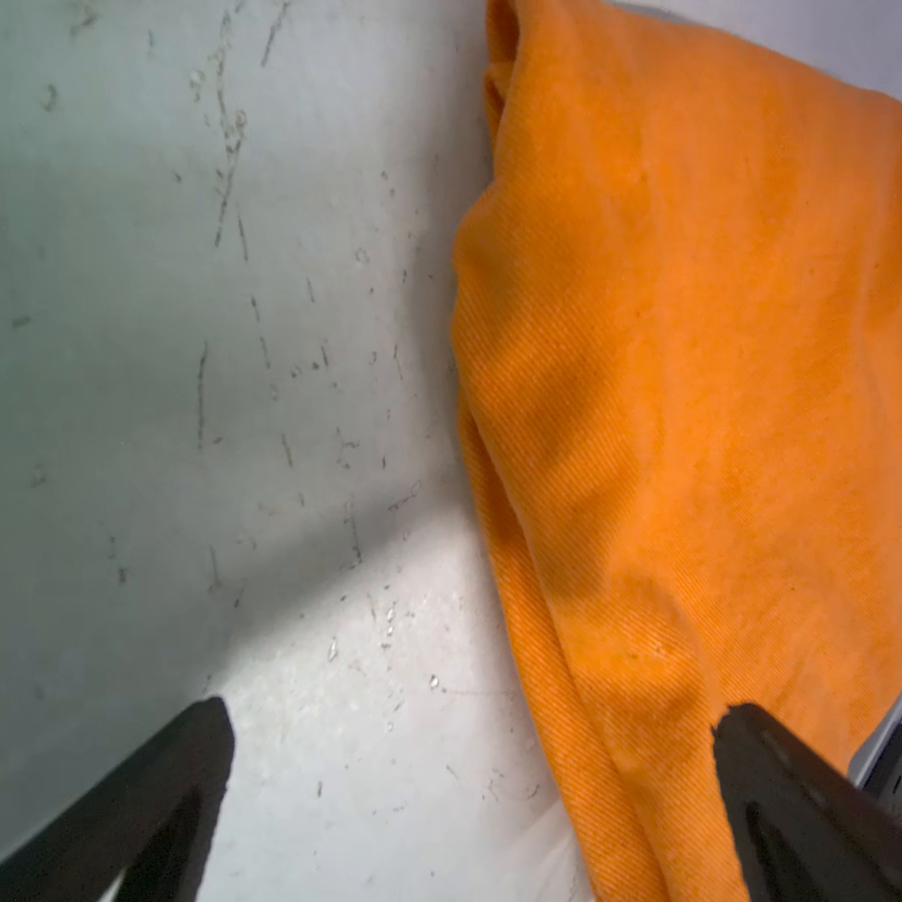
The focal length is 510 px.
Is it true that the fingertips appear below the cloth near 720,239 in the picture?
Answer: yes
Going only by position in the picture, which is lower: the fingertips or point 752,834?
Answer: point 752,834
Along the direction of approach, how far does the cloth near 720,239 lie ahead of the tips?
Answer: 10 centimetres
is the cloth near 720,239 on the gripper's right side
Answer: yes
